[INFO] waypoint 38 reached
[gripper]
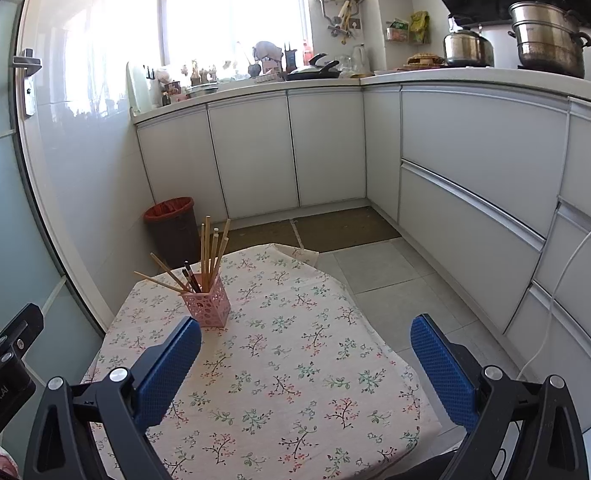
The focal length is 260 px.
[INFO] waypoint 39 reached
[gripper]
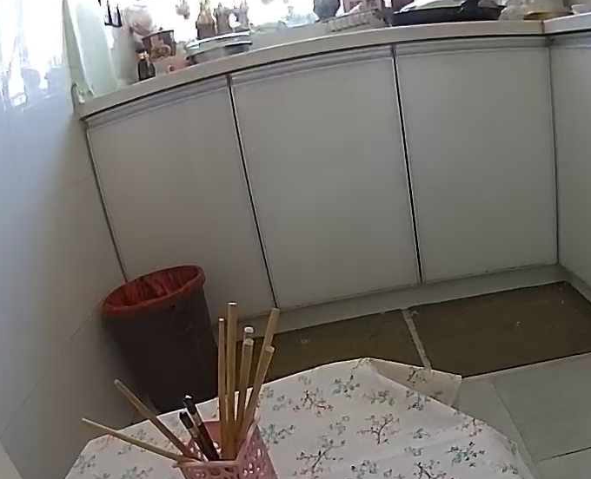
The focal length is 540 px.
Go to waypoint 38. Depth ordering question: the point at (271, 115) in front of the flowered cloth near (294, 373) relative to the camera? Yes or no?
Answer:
no
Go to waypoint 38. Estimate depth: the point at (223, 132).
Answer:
1.20 m
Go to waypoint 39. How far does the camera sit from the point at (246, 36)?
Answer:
1.73 m
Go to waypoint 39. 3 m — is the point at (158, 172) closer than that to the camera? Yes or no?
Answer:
yes
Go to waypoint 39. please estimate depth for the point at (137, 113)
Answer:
1.33 m
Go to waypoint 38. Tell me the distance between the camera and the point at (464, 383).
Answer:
0.06 m
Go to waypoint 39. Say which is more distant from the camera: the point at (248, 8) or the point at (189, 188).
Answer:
the point at (248, 8)
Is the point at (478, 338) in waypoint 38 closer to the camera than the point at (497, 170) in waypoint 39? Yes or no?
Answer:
yes
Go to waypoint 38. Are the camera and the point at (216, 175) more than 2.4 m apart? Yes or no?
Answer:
no
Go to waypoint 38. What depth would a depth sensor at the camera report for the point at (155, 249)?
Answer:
1.24 m
